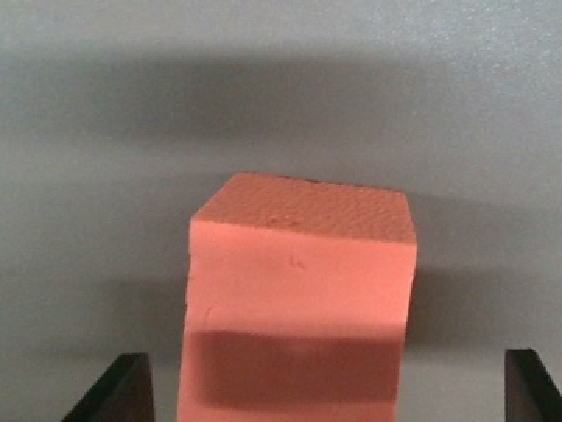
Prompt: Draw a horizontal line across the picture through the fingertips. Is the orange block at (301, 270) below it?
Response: No

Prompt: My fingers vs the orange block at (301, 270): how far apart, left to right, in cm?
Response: Left by 0.7cm

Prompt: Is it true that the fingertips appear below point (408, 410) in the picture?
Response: No

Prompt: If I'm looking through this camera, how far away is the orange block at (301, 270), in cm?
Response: About 15.6cm

